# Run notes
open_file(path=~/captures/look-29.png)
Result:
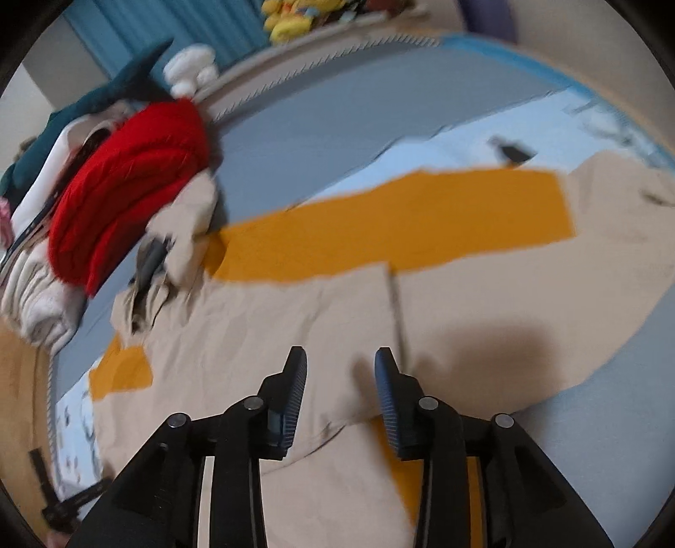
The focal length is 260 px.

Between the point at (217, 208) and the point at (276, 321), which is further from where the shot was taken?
point at (217, 208)
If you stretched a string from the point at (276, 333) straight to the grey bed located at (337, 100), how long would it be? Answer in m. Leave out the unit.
0.498
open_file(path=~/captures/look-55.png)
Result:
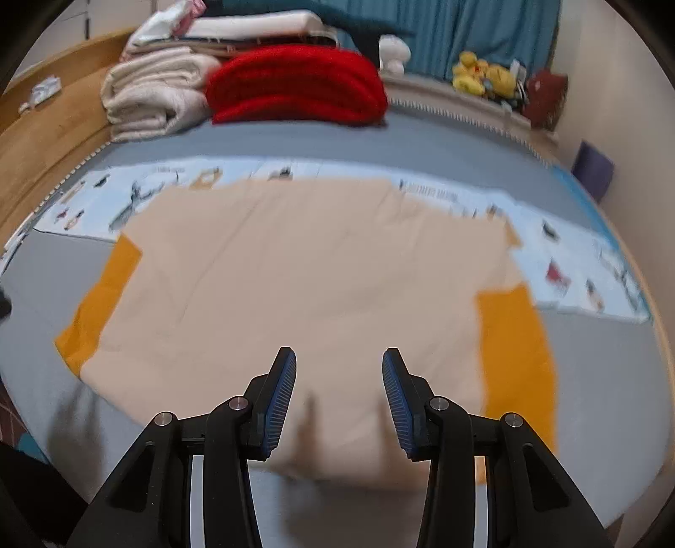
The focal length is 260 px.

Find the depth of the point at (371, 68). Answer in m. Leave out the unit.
0.616
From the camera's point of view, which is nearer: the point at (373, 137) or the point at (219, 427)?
point at (219, 427)
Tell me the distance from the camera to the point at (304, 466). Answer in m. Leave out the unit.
0.179
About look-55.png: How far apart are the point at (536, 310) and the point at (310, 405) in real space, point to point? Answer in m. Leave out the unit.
0.317
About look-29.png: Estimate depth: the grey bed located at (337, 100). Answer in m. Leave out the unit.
0.460
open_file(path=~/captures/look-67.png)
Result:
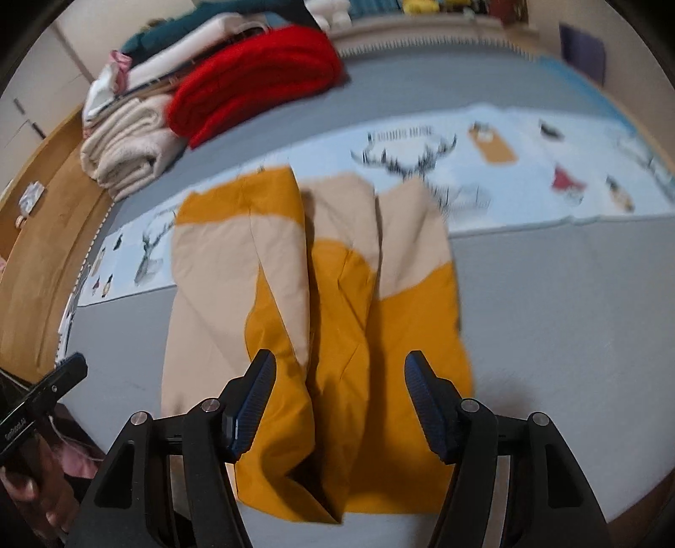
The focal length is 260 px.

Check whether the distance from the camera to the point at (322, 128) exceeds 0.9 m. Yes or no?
No.
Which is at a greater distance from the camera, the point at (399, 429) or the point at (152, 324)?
point at (152, 324)
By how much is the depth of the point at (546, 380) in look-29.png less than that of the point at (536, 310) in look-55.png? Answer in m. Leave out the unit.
0.160
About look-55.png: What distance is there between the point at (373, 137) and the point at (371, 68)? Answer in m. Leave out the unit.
0.283
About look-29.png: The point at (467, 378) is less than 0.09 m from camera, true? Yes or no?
No.
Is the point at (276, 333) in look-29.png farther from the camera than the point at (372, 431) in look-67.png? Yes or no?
Yes.
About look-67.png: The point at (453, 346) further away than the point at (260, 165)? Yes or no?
No.
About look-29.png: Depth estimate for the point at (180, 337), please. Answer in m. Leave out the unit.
0.276
